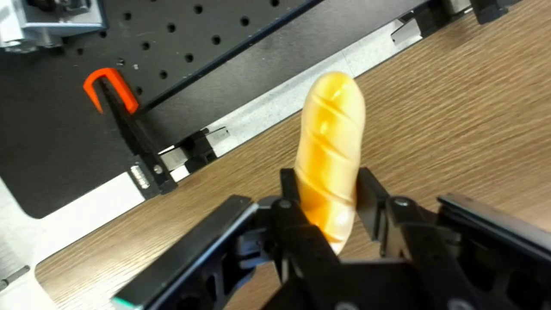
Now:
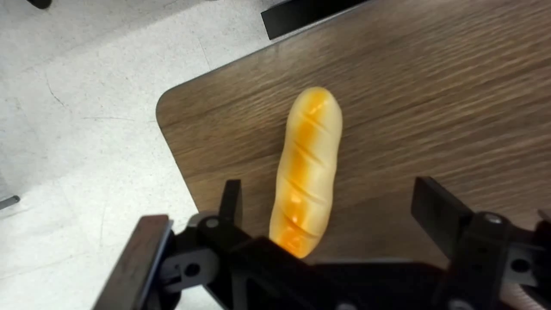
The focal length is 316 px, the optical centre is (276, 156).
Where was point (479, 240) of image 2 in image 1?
on the gripper
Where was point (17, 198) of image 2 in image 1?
[26, 267]
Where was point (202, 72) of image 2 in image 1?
hidden
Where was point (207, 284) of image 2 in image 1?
on the gripper
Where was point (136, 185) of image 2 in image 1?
hidden
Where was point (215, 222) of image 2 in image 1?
on the gripper
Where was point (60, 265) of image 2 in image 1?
out of view
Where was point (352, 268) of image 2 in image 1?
on the gripper
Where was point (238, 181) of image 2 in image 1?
on the gripper
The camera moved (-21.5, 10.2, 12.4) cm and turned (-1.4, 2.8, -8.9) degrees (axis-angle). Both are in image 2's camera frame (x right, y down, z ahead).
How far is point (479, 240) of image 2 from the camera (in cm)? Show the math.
Same point in image 1: it moves with the camera, so can't triangulate
Depth ≈ 9.7 cm
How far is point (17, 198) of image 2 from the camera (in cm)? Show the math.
Same point in image 1: (26, 267)
Lens distortion: small
Without the rotation = (26, 267) rotated by (1.4, -2.8, 8.9) degrees = (-13, 220)
Disparity in x = -13 - 17 = -30 px
Pixels from centre = -13 - 276 = -289 px
Depth = (focal length · move right - pixels from centre · move ahead) / disparity = (316 · (-21.5) - (-289) · 12.4) / (-30) = (-6794 - (-3583.6)) / (-30) = -3210.4 / (-30) = 107.0 cm
